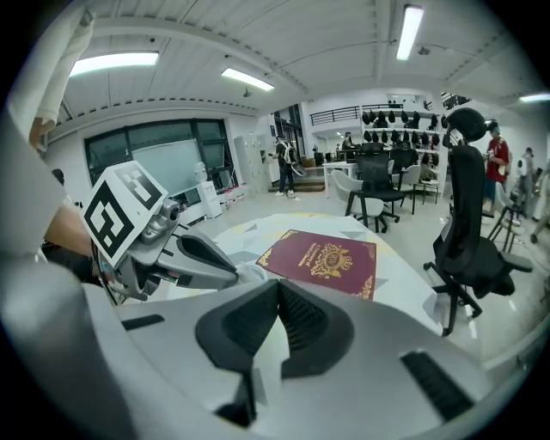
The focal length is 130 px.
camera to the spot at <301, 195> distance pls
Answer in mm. It's about 3242 mm away.
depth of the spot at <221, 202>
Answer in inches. Around 123.5 in.
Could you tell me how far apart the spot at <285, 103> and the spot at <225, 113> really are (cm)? roughly 177.7 cm
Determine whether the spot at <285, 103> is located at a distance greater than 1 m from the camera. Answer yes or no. yes
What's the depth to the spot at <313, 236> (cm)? Estimated at 31.5 cm.
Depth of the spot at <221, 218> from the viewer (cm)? 275.7 cm from the camera.
